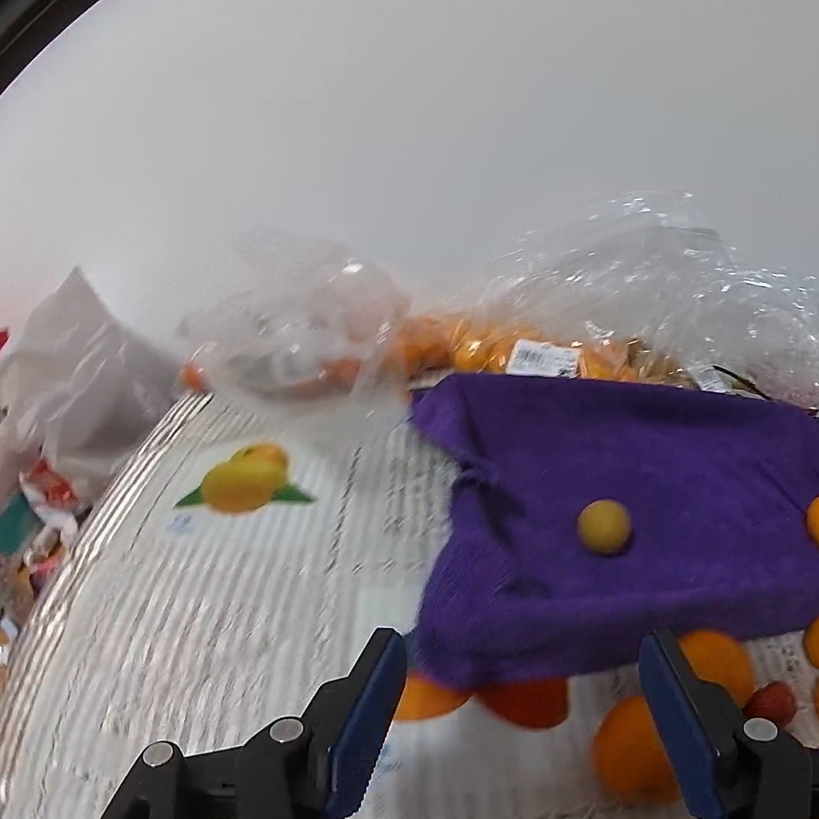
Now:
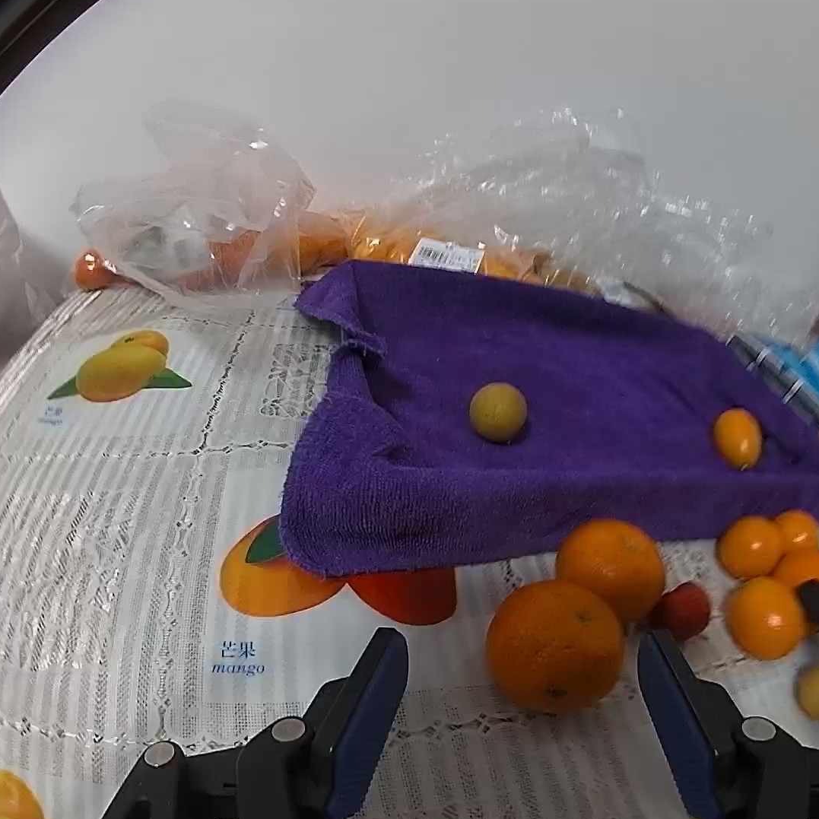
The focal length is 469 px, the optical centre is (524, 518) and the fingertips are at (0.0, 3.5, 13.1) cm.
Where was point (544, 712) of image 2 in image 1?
[640, 803]
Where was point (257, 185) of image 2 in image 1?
[357, 309]
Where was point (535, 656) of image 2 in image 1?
[633, 753]
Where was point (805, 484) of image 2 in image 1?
out of view
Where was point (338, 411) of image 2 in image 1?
[462, 551]
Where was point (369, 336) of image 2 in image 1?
[482, 463]
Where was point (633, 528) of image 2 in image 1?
[726, 635]
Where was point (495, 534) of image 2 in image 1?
[604, 650]
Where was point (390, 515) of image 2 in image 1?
[513, 639]
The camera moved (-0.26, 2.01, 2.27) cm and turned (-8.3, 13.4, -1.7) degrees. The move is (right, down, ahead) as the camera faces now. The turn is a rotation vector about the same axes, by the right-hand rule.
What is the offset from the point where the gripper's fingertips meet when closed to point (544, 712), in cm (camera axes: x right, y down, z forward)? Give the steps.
Match in image 1: (640, 803)
Lens distortion: too large to triangulate
Estimated depth ≈ 12.8 cm
Right of the camera ≈ 0.6 cm
Down from the camera ≈ 5.6 cm
Offset = (right, down, depth) - fingertips = (0.6, 5.6, 12.8) - (0.0, 3.5, 13.1) = (0.6, 2.1, -0.3) cm
Between the fingers? no
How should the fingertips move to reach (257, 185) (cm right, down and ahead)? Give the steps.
Match in image 1: (357, 309)
Lens distortion: too large to triangulate
Estimated depth ≈ 17.0 cm
Right of the camera ≈ -14.1 cm
Down from the camera ≈ -17.7 cm
Offset = (right, down, depth) - fingertips = (-14.1, -17.7, 17.0) - (0.0, 3.5, 13.1) = (-14.1, -21.2, 3.9) cm
Between the fingers? no
